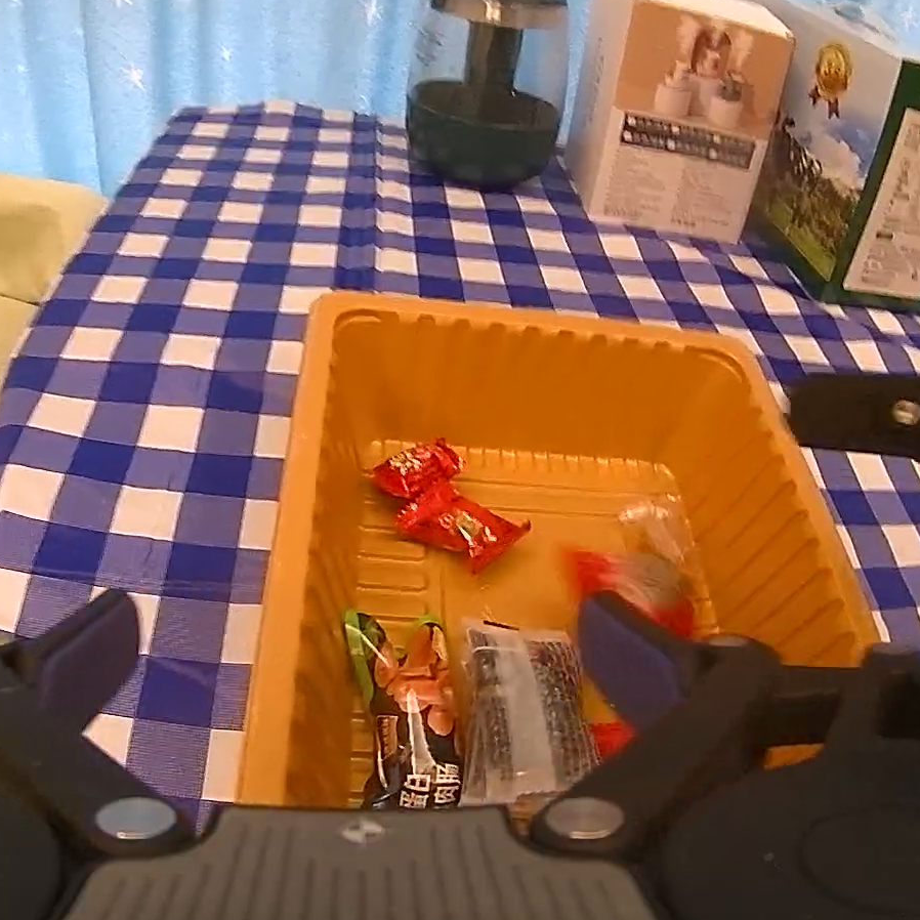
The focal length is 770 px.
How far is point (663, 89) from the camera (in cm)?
48.7
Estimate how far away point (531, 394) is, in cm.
34.8
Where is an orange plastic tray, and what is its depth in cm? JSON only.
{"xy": [566, 415], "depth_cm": 35.2}
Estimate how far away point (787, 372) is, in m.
0.43
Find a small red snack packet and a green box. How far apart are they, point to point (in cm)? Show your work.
Small red snack packet: at (412, 470), depth ~ 32.6 cm
Green box: at (879, 151), depth ~ 41.4 cm
Gap across the image ~ 39.2 cm
Depth gap = 41.4 - 32.6 = 8.8 cm
Total distance = sqrt(gap across the image**2 + depth gap**2) = sqrt(39.2**2 + 8.8**2) = 40.2 cm
